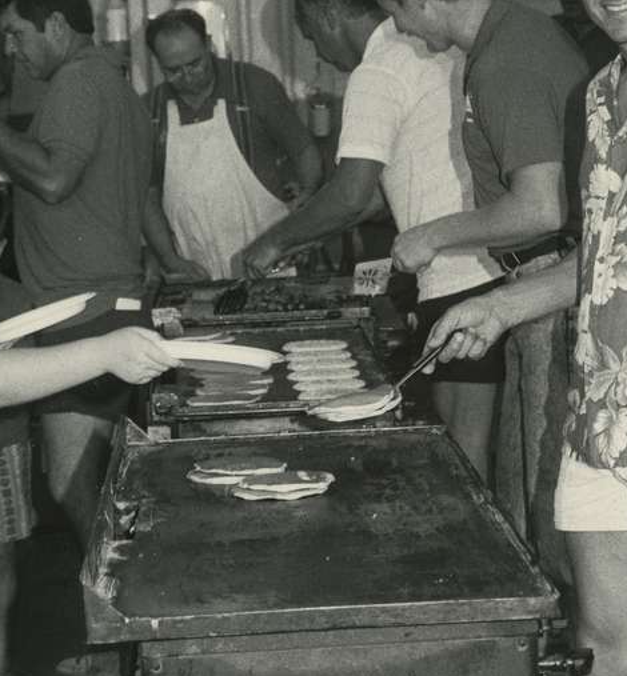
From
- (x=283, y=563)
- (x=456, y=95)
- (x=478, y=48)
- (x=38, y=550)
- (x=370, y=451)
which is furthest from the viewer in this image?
(x=38, y=550)

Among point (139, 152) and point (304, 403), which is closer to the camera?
point (304, 403)

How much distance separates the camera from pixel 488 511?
219 cm

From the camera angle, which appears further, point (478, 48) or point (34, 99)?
point (34, 99)

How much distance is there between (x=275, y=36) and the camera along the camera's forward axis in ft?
19.5

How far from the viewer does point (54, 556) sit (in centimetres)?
479

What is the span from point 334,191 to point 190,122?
120cm

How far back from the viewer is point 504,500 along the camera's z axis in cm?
379

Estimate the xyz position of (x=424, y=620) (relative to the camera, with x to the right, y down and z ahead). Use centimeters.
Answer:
(15, 38, 181)

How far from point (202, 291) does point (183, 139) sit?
2.84ft

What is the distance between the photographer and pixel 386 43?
378cm

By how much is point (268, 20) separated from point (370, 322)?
8.63 ft

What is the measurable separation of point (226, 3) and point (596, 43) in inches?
91.0

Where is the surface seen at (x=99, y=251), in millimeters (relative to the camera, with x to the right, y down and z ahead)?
(-588, -238, 3685)

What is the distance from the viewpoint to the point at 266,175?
15.8 feet

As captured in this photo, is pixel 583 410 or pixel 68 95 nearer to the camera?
pixel 583 410

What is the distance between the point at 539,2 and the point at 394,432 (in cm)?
386

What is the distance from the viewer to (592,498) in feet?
7.41

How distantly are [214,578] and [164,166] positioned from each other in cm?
300

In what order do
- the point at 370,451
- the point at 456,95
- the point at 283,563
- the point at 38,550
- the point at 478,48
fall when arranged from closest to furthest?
the point at 283,563
the point at 370,451
the point at 478,48
the point at 456,95
the point at 38,550

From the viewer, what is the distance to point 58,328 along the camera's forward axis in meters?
3.60

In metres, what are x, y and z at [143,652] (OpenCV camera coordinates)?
(-0.23, 0.43, 1.84)

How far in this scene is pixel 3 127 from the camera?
3.44 m
